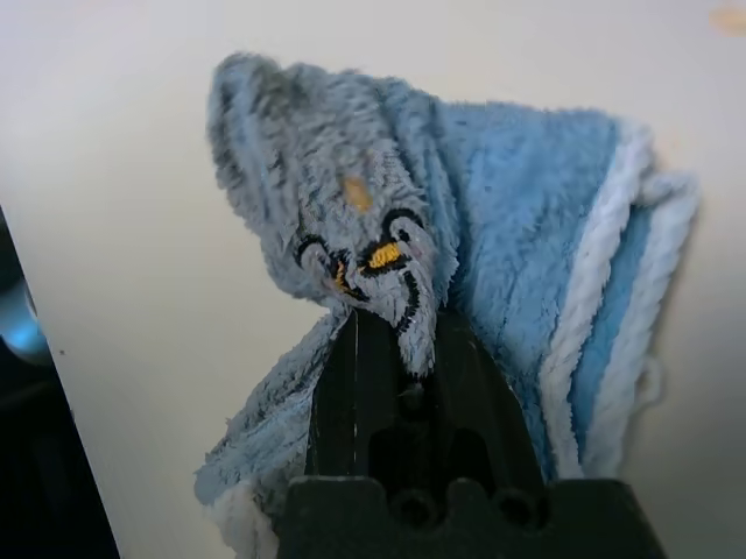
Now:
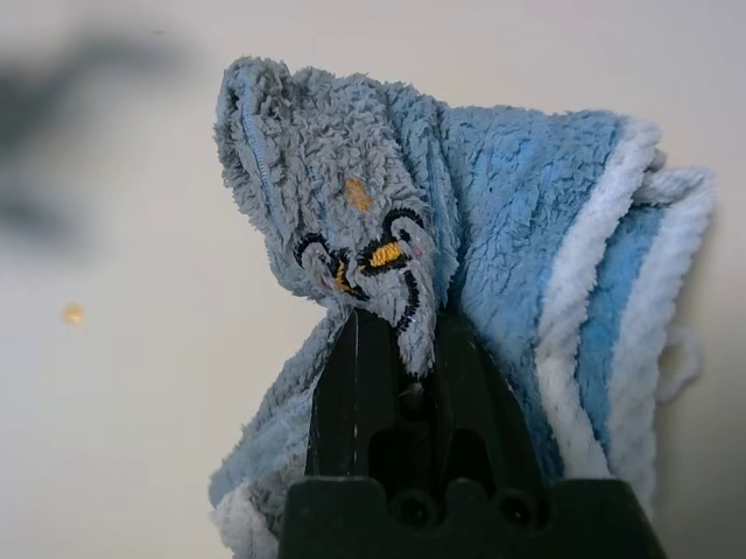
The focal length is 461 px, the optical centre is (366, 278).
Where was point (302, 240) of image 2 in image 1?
moved
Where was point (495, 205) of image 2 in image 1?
moved
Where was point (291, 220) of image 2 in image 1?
moved
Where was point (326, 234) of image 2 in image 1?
moved
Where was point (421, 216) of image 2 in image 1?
moved
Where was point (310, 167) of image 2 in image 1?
moved
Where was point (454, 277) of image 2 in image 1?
moved
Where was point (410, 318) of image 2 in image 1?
moved
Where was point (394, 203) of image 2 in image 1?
moved
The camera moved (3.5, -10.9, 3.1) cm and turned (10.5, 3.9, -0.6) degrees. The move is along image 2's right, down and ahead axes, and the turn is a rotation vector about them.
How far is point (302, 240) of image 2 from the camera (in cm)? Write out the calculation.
Same point in image 1: it moved, so can't triangulate
Estimated depth ≈ 10.9 cm
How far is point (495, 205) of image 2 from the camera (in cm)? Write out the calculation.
Same point in image 1: it moved, so can't triangulate
Estimated depth ≈ 12.0 cm
